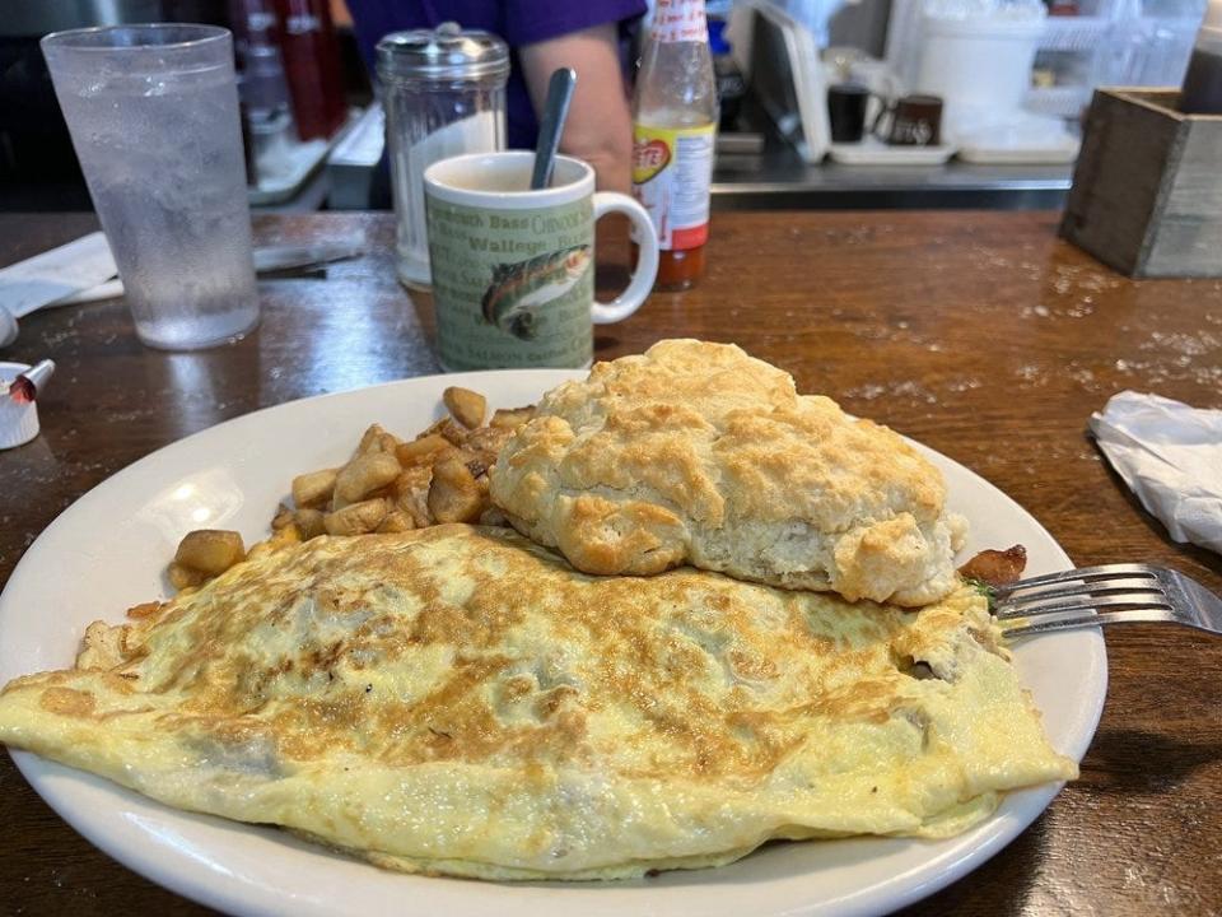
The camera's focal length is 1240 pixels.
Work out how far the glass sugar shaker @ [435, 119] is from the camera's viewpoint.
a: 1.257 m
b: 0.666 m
b
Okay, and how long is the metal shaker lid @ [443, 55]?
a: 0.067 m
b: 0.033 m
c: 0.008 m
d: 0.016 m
a
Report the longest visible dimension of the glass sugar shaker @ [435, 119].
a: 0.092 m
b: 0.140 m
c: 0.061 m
b
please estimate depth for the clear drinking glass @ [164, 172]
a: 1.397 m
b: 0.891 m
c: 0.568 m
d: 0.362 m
c
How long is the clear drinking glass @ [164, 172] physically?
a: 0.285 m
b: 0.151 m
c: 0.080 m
b
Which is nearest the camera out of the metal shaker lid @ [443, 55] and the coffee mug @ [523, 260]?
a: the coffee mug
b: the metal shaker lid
a
